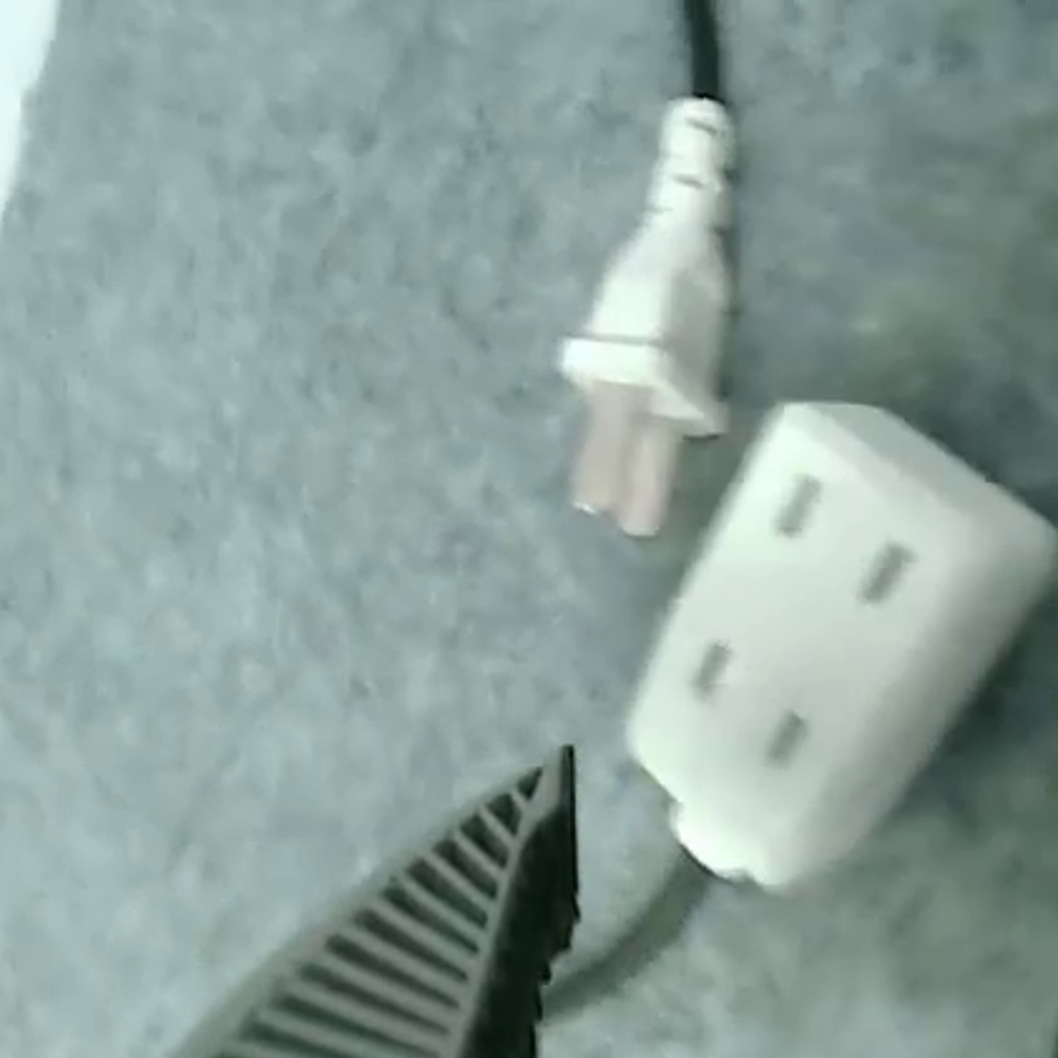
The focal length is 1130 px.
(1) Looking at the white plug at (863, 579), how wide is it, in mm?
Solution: 34 mm
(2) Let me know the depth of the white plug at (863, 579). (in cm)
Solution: 11.6 cm
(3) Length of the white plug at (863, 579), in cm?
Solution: 5.4 cm
